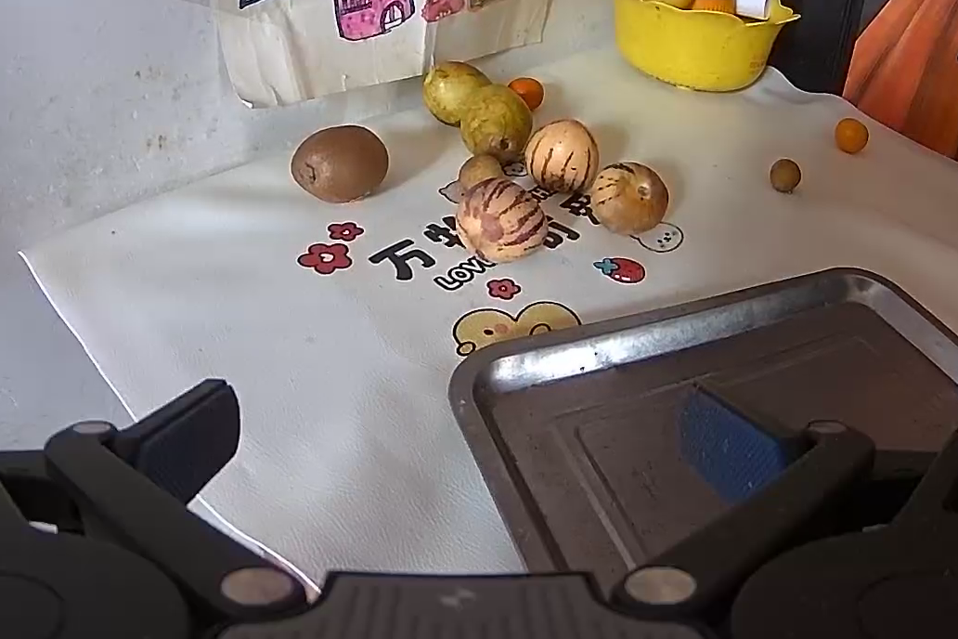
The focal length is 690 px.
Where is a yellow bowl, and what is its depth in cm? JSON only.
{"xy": [702, 51], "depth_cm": 62.9}
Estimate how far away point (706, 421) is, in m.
0.119
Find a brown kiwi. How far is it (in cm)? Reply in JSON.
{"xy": [341, 164], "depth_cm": 43.3}
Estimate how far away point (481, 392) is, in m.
0.310
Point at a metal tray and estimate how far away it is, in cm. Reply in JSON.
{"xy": [568, 420], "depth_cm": 30.8}
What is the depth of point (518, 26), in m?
0.651
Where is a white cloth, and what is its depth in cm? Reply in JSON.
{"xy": [351, 470], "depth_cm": 27.4}
